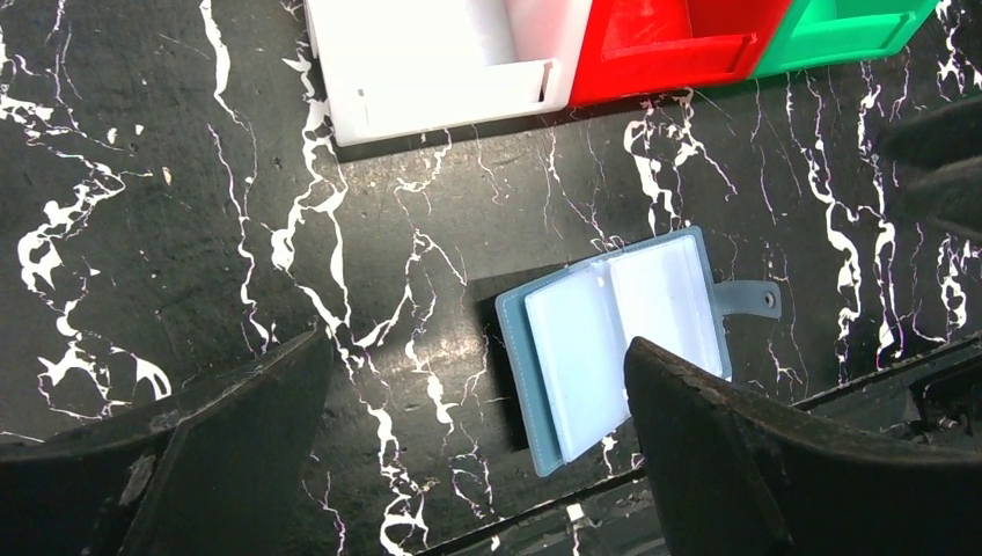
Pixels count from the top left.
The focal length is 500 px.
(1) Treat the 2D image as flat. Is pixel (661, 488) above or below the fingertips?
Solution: Below.
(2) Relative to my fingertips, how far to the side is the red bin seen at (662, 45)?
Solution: 9.6 centimetres right.
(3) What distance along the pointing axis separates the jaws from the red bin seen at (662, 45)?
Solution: 17.6 centimetres.
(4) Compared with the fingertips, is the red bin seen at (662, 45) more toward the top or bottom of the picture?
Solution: Top.
